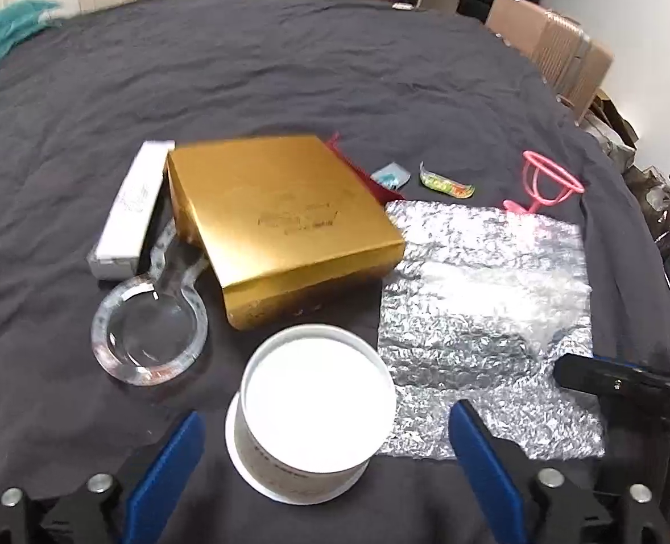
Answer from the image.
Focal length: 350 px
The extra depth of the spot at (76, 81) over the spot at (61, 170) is 13.0 centimetres.
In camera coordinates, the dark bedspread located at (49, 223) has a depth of 19.9 centimetres.
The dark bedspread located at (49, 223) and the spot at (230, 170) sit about 16.4 centimetres from each other.
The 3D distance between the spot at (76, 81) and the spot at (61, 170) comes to 28.5 centimetres.
